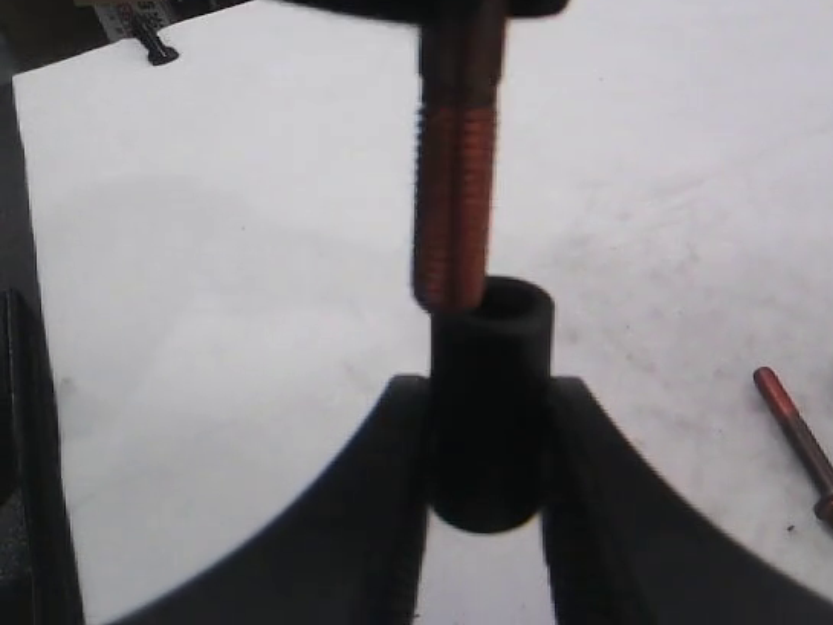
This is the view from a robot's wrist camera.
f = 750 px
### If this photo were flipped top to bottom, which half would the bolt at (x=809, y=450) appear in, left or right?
Right

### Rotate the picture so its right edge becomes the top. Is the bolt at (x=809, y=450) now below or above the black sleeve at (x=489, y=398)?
Above

